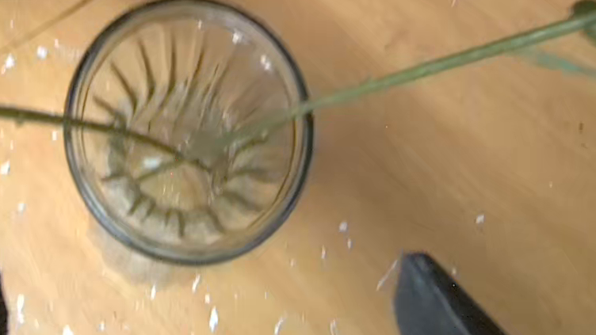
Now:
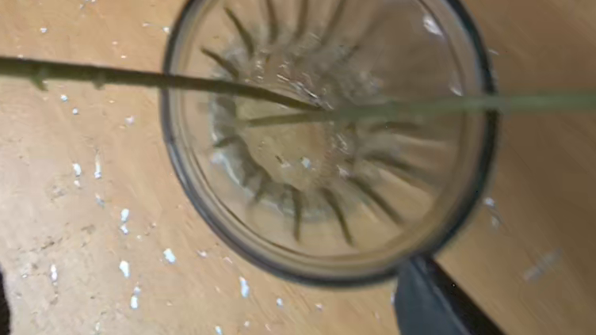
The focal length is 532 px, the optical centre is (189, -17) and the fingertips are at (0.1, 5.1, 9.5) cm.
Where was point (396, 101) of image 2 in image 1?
[248, 123]
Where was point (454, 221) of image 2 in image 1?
[291, 197]
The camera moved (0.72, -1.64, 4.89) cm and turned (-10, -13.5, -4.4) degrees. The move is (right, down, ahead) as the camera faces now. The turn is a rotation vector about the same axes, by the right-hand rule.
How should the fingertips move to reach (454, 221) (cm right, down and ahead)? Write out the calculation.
Match in image 1: (291, 197)
Lens distortion: small
Without the rotation = (291, 197) rotated by (10, 13.5, 4.4) degrees = (406, 118)
Disparity in y = 118 - 221 = -103 px
Pixels from centre = 118 - (-17) = 135 px
Depth = (focal length * move down - pixels from centre * move ahead) / disparity = (532 * (-1.64) - 135 * 4.89) / (-103) = (-872.48 - 660.15) / (-103) = -1532.63 / (-103) = 14.9 cm
Right of the camera ≈ 7.4 cm
Down from the camera ≈ 6.2 cm
Offset = (right, down, depth) - fingertips = (7.4, 6.2, 14.9) - (0.1, 5.1, 9.5) = (7.3, 1.1, 5.4) cm
Between the fingers? no
